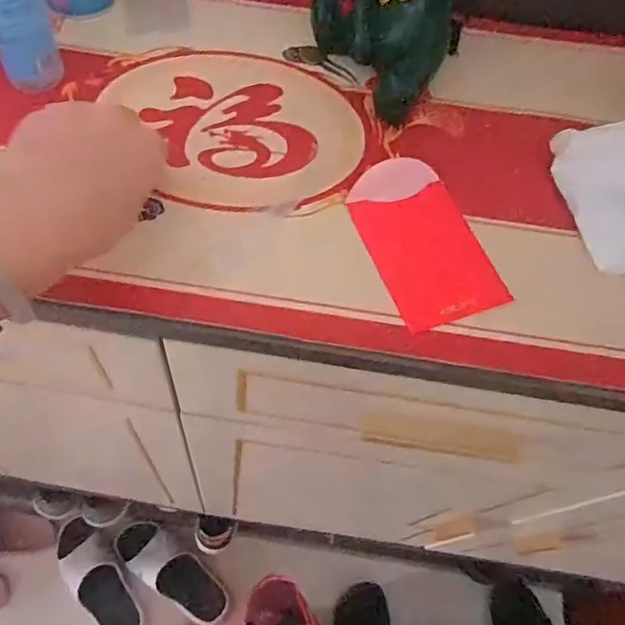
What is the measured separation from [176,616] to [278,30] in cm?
109.7

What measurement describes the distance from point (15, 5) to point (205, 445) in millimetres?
782

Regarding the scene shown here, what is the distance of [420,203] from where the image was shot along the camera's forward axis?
362mm

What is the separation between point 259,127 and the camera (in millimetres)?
380

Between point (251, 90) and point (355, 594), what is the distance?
1.079 meters

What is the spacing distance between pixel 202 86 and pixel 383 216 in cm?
16.4

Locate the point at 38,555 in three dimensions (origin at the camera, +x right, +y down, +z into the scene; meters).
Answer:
(-0.590, 0.524, 1.122)

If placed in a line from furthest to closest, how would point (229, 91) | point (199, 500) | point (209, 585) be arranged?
point (209, 585) > point (199, 500) > point (229, 91)

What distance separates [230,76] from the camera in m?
0.402

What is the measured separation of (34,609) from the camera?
1103 mm

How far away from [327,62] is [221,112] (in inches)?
3.65

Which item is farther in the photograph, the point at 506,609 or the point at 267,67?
the point at 506,609

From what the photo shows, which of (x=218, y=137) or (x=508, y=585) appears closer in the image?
(x=218, y=137)

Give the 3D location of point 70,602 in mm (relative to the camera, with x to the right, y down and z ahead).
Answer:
(-511, 613, 1103)

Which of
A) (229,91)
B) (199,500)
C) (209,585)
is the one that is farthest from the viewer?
(209,585)

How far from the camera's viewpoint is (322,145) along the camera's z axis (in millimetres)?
380

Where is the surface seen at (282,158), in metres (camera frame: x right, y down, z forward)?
(-0.021, -0.103, 0.369)

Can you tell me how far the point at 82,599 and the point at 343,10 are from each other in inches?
46.08

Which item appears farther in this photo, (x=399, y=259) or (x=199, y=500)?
(x=199, y=500)

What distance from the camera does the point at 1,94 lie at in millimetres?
399

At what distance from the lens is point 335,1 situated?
396mm

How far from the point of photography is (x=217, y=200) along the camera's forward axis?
34.5 centimetres

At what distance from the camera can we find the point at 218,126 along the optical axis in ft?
1.243
